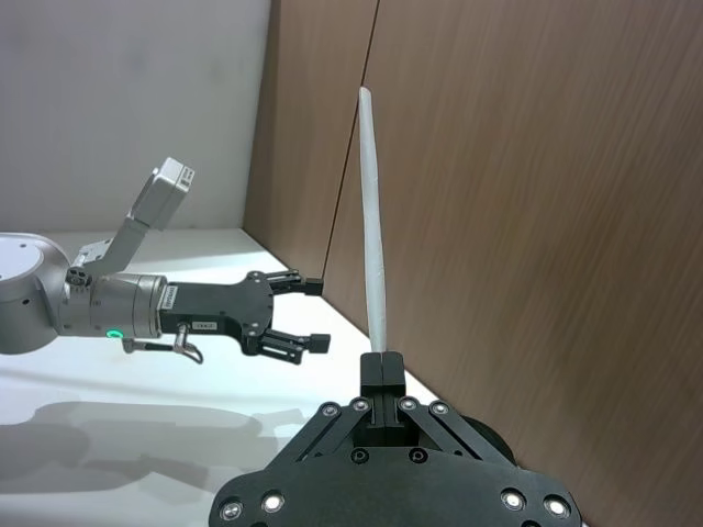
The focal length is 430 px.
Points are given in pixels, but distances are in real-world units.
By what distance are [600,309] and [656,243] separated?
3.23 inches

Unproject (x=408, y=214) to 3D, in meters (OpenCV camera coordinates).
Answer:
(0.080, -0.072, 0.635)

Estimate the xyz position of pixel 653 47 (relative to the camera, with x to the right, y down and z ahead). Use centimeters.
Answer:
(26.5, -19.1, 37.8)

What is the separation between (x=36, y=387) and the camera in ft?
1.629

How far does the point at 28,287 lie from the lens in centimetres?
32.8

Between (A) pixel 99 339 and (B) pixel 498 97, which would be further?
(A) pixel 99 339

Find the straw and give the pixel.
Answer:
(372, 220)

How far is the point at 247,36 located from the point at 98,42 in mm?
277

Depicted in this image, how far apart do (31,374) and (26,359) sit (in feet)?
0.111

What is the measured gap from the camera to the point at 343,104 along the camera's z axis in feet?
2.395

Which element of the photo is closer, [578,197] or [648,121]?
[648,121]

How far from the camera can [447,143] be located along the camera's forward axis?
0.567m

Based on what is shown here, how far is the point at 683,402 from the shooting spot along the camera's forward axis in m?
0.382

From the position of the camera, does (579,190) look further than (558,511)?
Yes

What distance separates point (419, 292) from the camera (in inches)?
24.79

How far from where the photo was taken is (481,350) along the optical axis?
1.808 feet

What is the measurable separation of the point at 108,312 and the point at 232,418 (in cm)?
20.6

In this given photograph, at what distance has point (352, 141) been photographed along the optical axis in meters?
0.719
